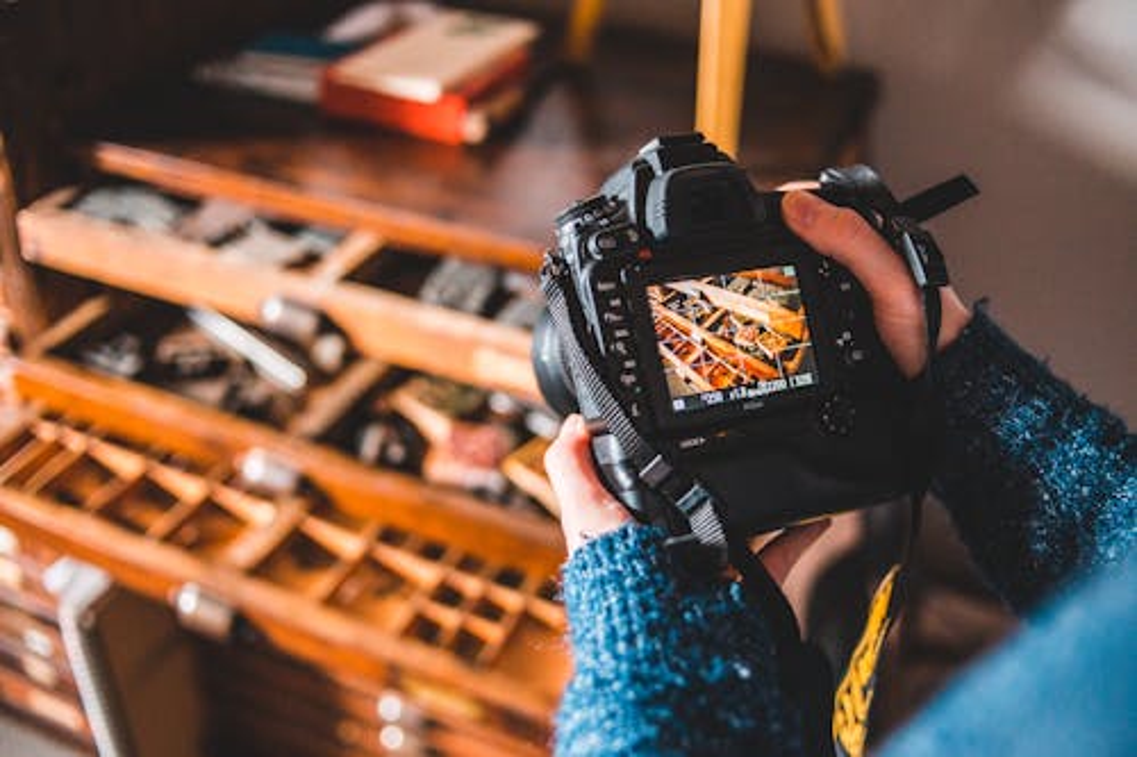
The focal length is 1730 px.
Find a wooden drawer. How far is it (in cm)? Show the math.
Location: (296, 283)
Edge pixels: (19, 219), (528, 355)
Size in pixels = sqrt((528 - 19)**2 + (355 - 219)**2) = 527 px
True size ~ 43.8 cm
Depth = focal length * true size / size in pixels = 1730 * 43.8 / 527 = 143.8 cm
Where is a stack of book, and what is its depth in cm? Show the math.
Location: (437, 76)
Edge pixels: (321, 98), (530, 60)
Size in pixels = sqrt((530 - 321)**2 + (98 - 60)**2) = 212 px
True size ~ 19.0 cm
Depth = focal length * true size / size in pixels = 1730 * 19.0 / 212 = 155.0 cm
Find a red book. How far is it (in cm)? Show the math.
Location: (444, 110)
Edge pixels: (326, 110), (524, 98)
Size in pixels = sqrt((524 - 326)**2 + (110 - 98)**2) = 198 px
True size ~ 17.6 cm
Depth = focal length * true size / size in pixels = 1730 * 17.6 / 198 = 153.8 cm
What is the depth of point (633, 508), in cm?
111.0
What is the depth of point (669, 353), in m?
1.133
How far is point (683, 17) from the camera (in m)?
1.722
